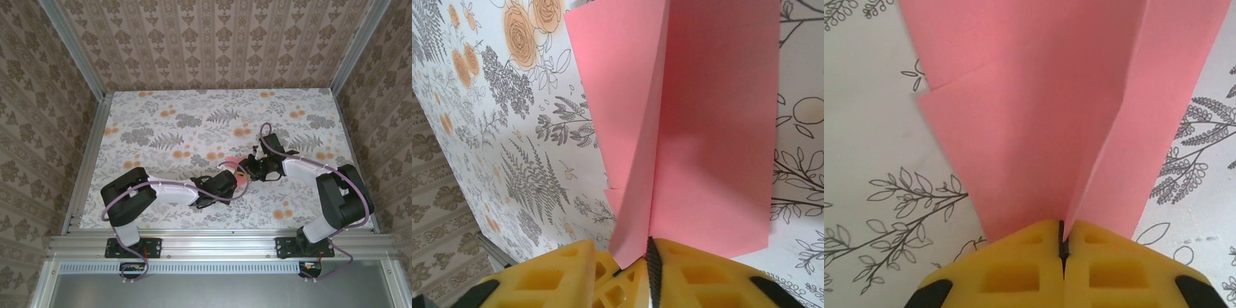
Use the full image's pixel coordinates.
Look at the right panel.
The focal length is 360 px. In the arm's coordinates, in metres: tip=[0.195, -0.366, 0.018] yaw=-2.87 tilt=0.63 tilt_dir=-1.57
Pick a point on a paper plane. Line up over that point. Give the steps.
Paper plane: at (1036, 52)
Where the gripper would land: (1060, 235)
Offset right in the picture ~ -0.007 m
Offset up in the picture ~ 0.051 m
Picture right, in the arm's axes = (cos(yaw), sin(yaw)) = (cos(-2.87), sin(-2.87)) = (-0.963, -0.268)
Picture up, in the arm's axes = (-sin(yaw), cos(yaw)) = (0.268, -0.963)
Move = offset right * picture right + offset up * picture up = -0.007 * (-0.963, -0.268) + 0.051 * (0.268, -0.963) = (0.020, -0.047) m
New position = tip + move = (0.195, -0.366) + (0.020, -0.047) = (0.215, -0.413) m
Length of the move = sqrt(0.020**2 + (-0.047)**2) = 0.051 m
Already lined up (within 0.02 m)? 0.051 >= 0.02, so no
